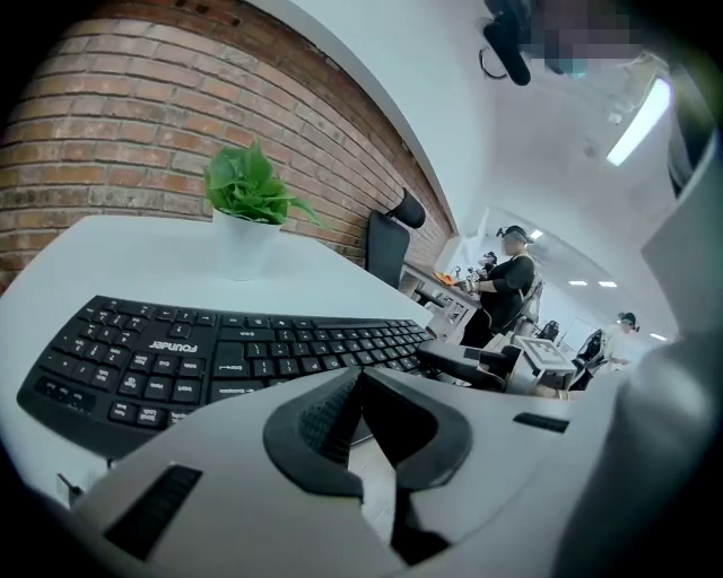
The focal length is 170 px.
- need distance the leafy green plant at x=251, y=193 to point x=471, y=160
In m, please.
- 1.998 metres.
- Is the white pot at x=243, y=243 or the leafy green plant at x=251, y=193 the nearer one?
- The leafy green plant.
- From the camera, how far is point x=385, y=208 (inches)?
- 39.2 inches.
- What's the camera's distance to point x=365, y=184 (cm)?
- 78.3 centimetres.
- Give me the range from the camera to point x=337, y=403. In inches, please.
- 3.2 inches.
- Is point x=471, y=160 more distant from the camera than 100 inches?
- No.
